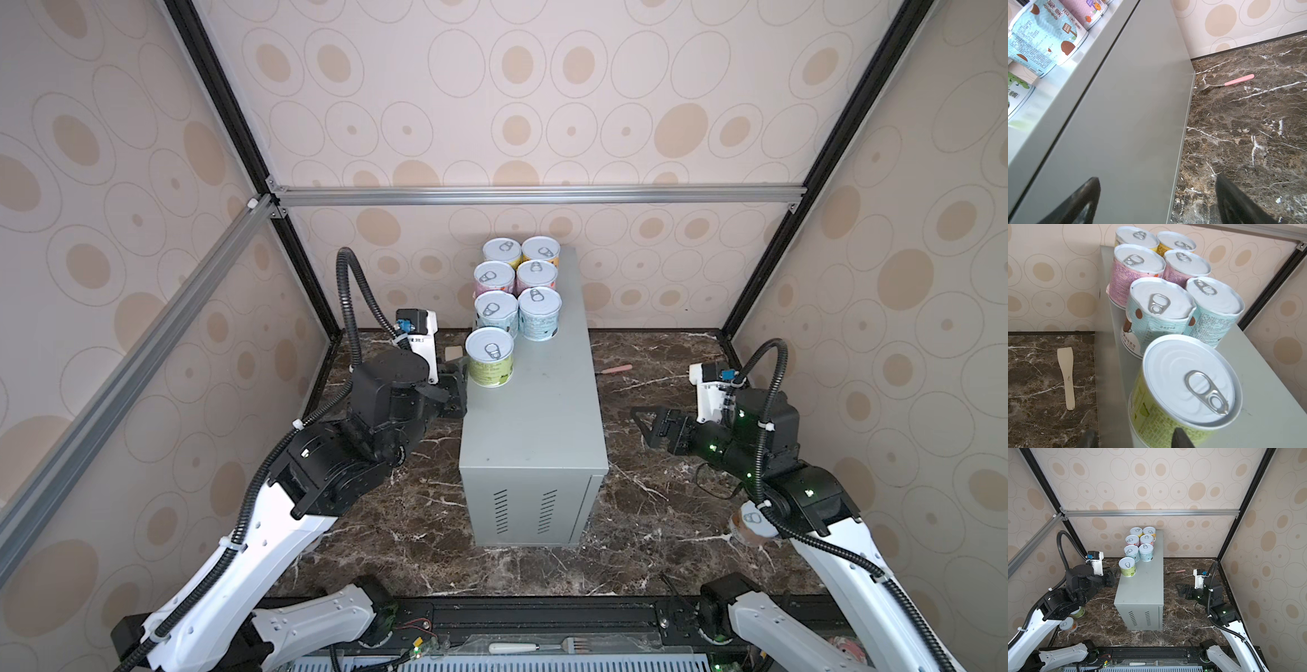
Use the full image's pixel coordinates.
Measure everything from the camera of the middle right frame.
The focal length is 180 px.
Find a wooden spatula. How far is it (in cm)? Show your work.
Position in the image: (1066, 377)
Edges: (1064, 347), (1070, 410)
Size in pixels = sqrt((1070 - 1064)^2 + (410 - 347)^2) = 63 px
Real size: about 20.7 cm
Depth = focal length * real size / size in pixels = 180 * 20.7 / 63 = 59.1 cm
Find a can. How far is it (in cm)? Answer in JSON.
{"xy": [1185, 394], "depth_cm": 12.4}
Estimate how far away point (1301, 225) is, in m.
0.600
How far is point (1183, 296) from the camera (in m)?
0.211
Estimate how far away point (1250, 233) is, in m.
0.591
